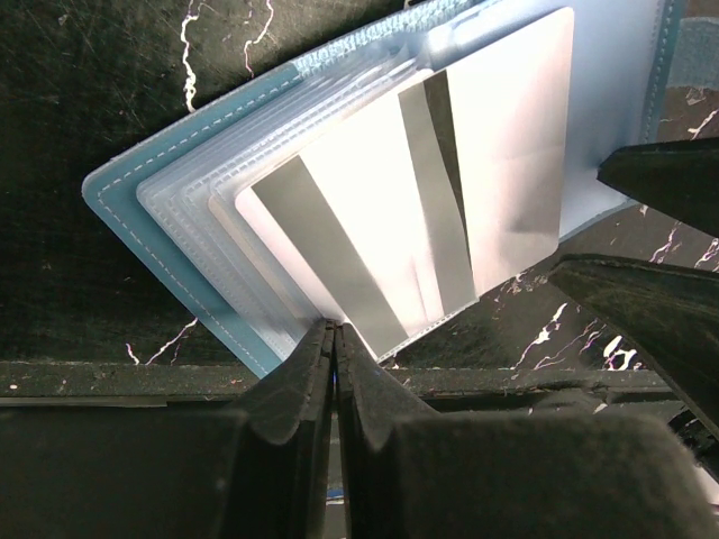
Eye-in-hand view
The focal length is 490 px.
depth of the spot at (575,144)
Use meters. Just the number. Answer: 0.145
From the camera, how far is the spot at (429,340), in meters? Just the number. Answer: 0.208
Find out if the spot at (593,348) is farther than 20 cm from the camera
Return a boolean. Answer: True
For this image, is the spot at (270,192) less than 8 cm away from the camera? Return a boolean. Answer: False
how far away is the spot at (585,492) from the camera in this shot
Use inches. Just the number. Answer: 1.2
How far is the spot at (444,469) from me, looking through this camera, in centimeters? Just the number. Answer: 3.1
